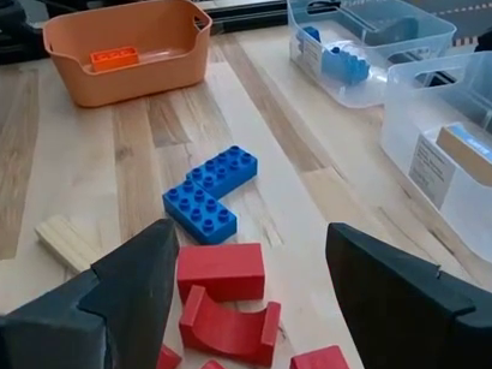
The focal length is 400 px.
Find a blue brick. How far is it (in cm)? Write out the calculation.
Position in the image: (226, 172)
Endpoints: (215, 157), (234, 189)
Apparent span = sqrt((234 - 215)^2 + (189 - 157)^2) = 37 px
True span: about 3.6 cm
Depth = focal length * true span / apparent span = 400 * 3.6 / 37 = 38.9 cm
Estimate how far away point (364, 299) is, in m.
0.09
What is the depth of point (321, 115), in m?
0.47
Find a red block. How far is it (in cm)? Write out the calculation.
Position in the image: (228, 332)
Endpoints: (182, 315), (276, 335)
Apparent span = sqrt((276 - 182)^2 + (335 - 315)^2) = 96 px
True span: about 5.9 cm
Depth = focal length * true span / apparent span = 400 * 5.9 / 96 = 24.6 cm
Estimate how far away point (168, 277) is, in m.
0.10
